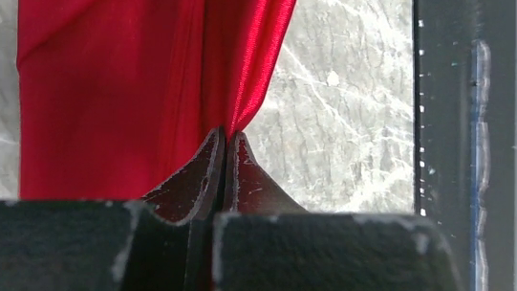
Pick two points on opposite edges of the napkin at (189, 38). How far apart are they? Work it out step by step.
True size ≈ 11.4 cm
Endpoints: (19, 44), (283, 36)
Apparent size = √((283 − 19)² + (44 − 36)²) = 264 px
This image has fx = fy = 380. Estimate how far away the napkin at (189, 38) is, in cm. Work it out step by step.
Depth = focal length × true size / apparent size = 380 × 11.4 / 264 = 16.4 cm
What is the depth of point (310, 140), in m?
0.23
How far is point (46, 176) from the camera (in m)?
0.16
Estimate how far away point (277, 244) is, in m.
0.03
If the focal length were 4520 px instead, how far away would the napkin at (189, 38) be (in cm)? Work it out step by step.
Depth = focal length × true size / apparent size = 4520 × 11.4 / 264 = 195.2 cm
